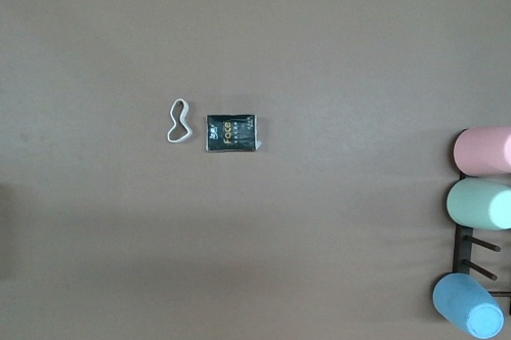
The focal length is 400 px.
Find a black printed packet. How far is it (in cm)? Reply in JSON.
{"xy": [229, 132], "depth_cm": 59.2}
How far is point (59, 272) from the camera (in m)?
0.64
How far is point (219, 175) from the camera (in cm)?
62.6
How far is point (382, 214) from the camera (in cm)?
64.1
